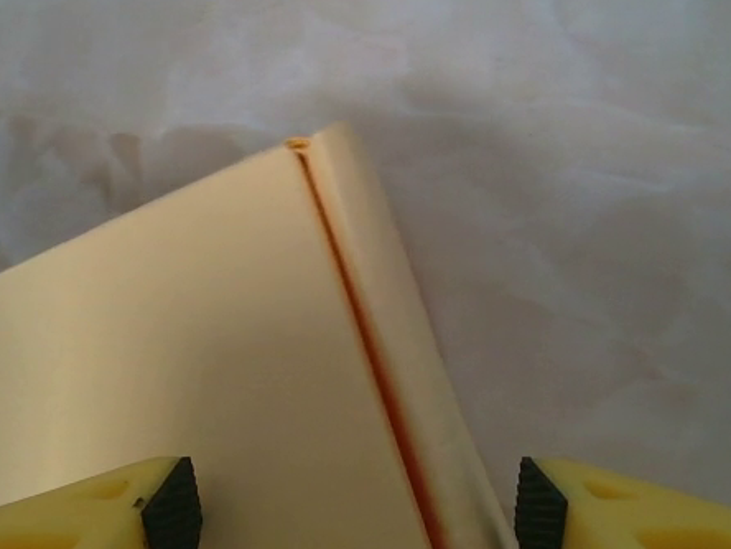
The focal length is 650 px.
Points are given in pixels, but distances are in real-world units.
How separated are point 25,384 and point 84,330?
15 mm

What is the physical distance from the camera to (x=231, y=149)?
15.3 centimetres

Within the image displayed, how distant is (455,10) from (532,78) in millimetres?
24

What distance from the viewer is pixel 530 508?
88 mm

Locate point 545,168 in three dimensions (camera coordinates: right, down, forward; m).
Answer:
(0.036, -0.021, 0.130)

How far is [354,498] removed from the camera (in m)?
0.10

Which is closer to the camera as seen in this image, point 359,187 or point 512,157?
point 359,187

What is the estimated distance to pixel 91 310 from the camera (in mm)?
114

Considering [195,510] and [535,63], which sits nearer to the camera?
[195,510]

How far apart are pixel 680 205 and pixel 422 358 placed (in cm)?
6.1

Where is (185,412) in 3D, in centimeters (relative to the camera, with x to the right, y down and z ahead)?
(-3.0, 2.3, 10.7)

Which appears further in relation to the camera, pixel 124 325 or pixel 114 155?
pixel 114 155

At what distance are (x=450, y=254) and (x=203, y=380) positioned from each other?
56mm

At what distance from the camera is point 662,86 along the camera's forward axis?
0.13 m

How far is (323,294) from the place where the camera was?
10.3 centimetres

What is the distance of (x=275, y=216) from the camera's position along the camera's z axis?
10.8 cm

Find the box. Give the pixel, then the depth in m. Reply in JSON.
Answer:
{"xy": [158, 356], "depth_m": 0.110}

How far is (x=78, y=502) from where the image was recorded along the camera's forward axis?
76 millimetres
